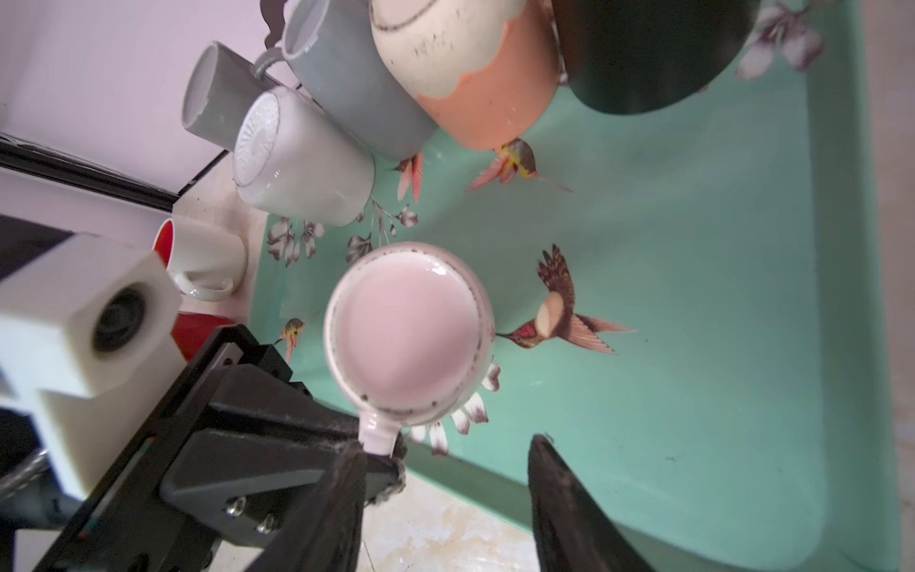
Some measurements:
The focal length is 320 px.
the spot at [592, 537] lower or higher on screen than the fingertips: lower
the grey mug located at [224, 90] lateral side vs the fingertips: left
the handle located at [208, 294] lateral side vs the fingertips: left
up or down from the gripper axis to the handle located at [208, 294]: down
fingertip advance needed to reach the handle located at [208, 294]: 26.8 centimeters
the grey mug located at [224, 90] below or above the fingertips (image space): above
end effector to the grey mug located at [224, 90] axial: 23.9 centimeters
